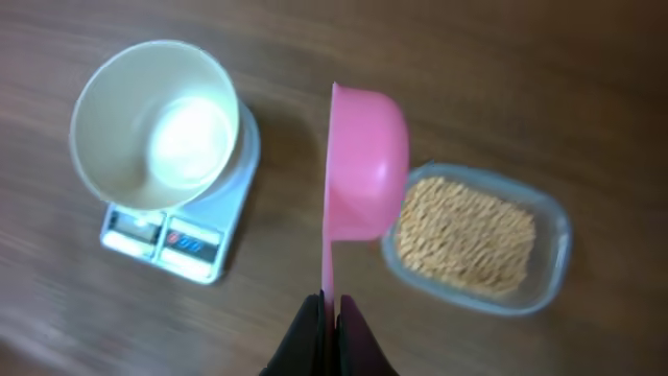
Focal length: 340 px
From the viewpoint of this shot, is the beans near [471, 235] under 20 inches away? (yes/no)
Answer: yes
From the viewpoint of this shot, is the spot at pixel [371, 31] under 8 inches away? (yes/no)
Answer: no
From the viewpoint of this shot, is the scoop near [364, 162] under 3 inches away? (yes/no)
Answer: no
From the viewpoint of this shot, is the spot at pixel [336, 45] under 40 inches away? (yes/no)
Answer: yes
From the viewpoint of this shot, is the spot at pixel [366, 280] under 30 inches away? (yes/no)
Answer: yes
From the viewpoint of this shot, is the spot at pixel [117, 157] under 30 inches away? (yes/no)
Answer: yes
